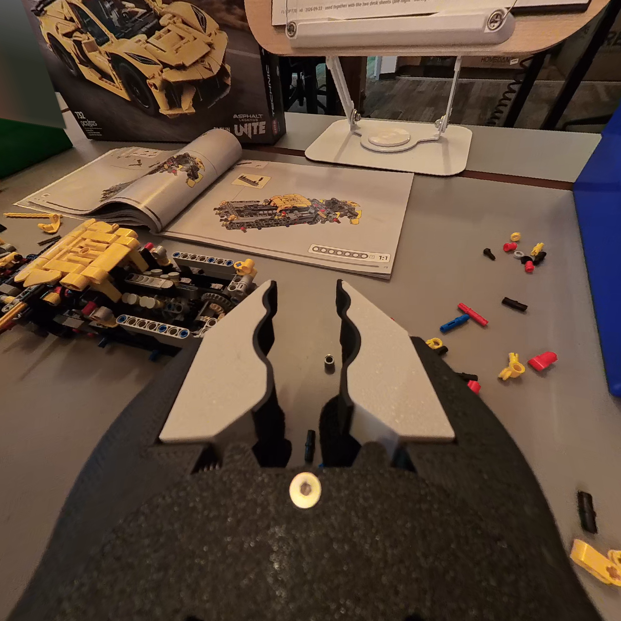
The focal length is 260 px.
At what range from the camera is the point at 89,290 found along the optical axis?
18.1 cm

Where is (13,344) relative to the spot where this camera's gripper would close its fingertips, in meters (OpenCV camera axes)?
(-0.248, 0.044, 0.066)

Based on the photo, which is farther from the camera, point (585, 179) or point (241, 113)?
point (241, 113)

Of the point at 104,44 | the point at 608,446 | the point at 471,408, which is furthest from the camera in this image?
the point at 104,44

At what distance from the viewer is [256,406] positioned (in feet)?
0.23

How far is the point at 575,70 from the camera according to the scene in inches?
47.59

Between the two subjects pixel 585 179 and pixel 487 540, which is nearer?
pixel 487 540

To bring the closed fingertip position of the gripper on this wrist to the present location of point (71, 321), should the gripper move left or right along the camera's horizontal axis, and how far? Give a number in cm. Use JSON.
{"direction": "left", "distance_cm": 19.3}

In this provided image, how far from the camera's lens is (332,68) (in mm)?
323

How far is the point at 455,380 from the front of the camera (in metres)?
0.08

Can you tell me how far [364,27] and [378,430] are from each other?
0.35 meters

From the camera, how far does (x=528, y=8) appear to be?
0.21 meters

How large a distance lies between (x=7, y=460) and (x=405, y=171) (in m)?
0.46

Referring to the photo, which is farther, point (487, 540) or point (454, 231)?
point (454, 231)

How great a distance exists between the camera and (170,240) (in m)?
0.29

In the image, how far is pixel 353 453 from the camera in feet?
0.50

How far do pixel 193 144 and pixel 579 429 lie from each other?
0.47m

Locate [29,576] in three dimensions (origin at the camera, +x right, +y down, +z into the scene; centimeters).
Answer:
(-13.9, 13.2, 12.9)

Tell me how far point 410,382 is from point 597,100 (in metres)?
3.60

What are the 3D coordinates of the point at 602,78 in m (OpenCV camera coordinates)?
(2.736, -2.175, 2.445)

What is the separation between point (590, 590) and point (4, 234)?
58.7 cm

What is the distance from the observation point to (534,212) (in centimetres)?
27.4

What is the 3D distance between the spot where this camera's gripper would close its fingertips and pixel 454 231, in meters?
0.20

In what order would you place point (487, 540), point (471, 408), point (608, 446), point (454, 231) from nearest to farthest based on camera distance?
1. point (487, 540)
2. point (471, 408)
3. point (608, 446)
4. point (454, 231)

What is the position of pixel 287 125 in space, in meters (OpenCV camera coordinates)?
(-0.043, -0.343, 0.482)

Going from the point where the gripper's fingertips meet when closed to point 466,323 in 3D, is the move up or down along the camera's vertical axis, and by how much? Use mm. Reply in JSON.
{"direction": "down", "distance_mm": 25}

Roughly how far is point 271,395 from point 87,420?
178 mm
